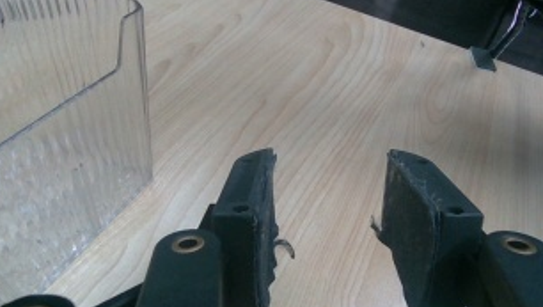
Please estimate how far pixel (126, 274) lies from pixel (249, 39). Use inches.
10.1
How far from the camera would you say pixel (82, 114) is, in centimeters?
16.1
